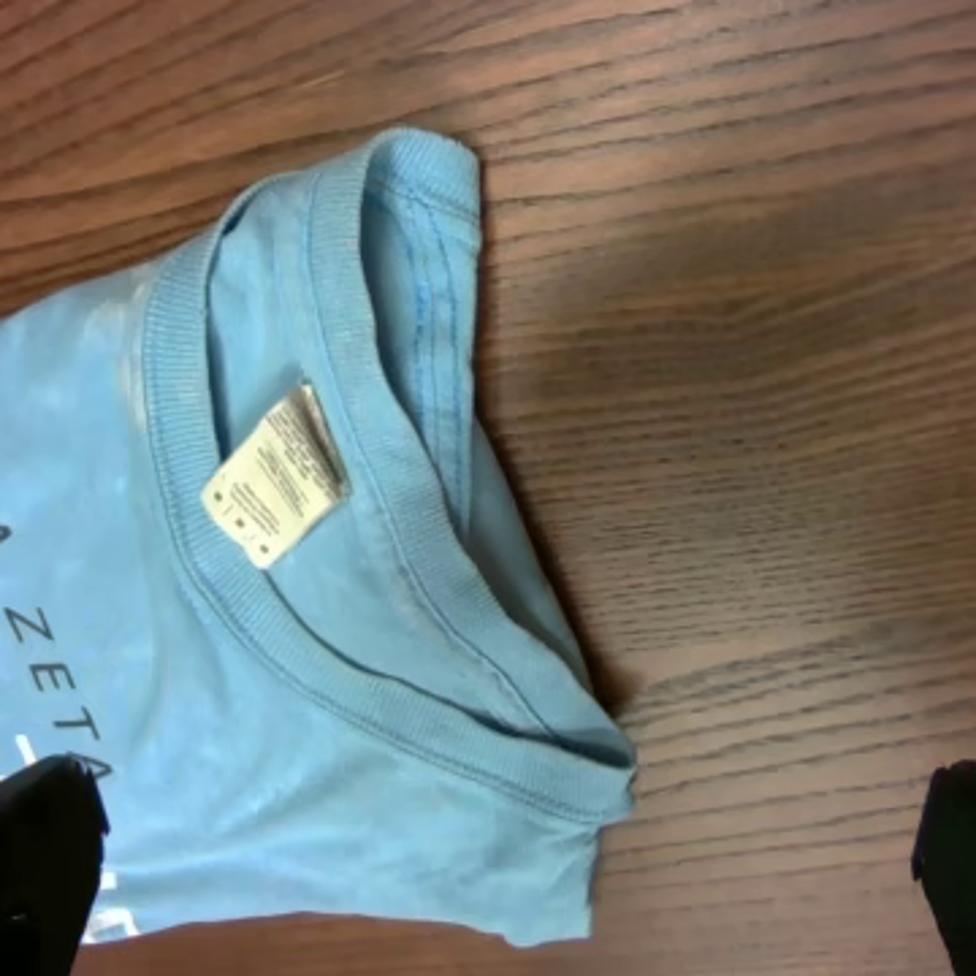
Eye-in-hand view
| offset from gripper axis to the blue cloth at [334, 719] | 49 mm to the left, 90 mm down |
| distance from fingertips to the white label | 141 mm |
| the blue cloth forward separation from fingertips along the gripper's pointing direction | 123 mm |
